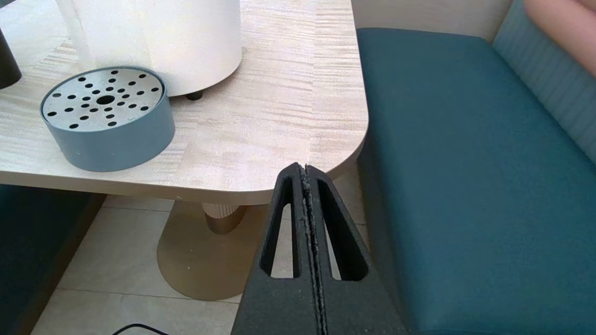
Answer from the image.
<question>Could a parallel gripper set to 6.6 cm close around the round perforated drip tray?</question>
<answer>no</answer>
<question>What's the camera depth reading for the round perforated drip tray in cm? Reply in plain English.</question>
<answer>About 32.5 cm.</answer>
